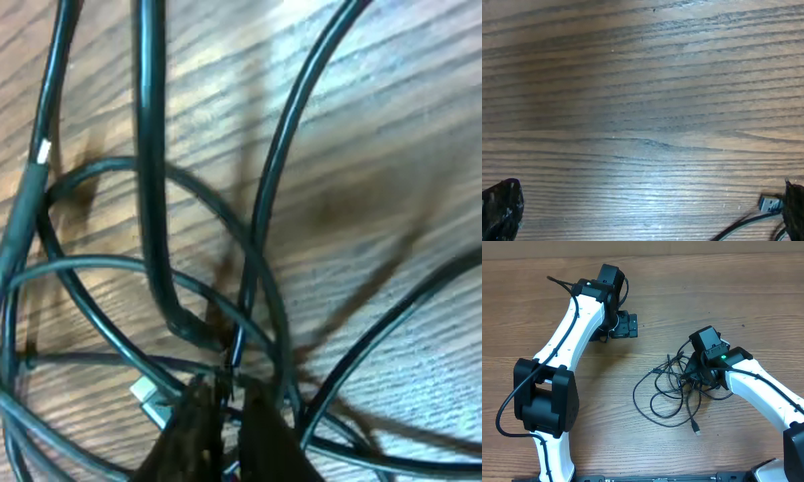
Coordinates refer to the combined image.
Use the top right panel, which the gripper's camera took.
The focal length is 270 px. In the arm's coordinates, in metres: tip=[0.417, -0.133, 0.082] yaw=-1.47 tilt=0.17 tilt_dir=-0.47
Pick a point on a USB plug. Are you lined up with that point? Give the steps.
USB plug: at (772, 201)
Going straight down, the gripper lands at: (643, 111)
Offset right in the picture ≈ 0.101 m
Offset up in the picture ≈ -0.081 m
Picture right, in the arm's axes = (cos(yaw), sin(yaw)) = (cos(-1.47), sin(-1.47)) = (0.101, -0.995)
Picture up, in the arm's axes = (-sin(yaw), cos(yaw)) = (0.995, 0.101)
Move = offset right · picture right + offset up · picture up = 0.101 · (0.101, -0.995) + (-0.081) · (0.995, 0.101) = (-0.070, -0.109) m
Goal = tip + move = (0.417, -0.133) + (-0.070, -0.109) = (0.347, -0.242) m
Distance to move = √((-0.070)² + (-0.109)²) = 0.130 m
Lined up (within 0.02 m)? 0.130 ≥ 0.02, so no
